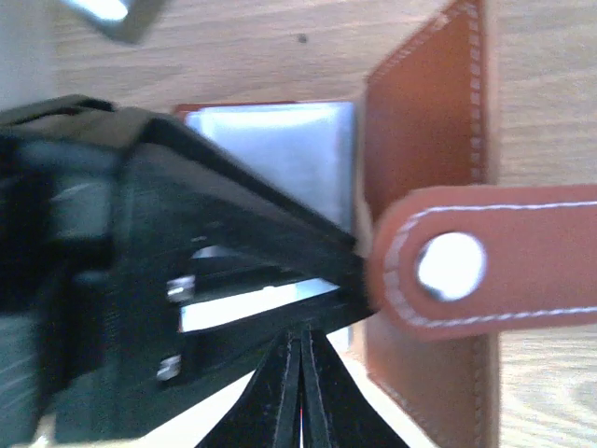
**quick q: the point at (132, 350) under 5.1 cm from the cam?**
No

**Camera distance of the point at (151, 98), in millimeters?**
Close to 173 mm.

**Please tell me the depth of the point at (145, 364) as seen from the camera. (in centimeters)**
Depth: 7.3 cm.

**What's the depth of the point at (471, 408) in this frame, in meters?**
It's about 0.074 m away.

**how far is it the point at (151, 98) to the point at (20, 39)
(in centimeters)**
roughly 9.2 cm

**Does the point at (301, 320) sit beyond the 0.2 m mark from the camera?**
No

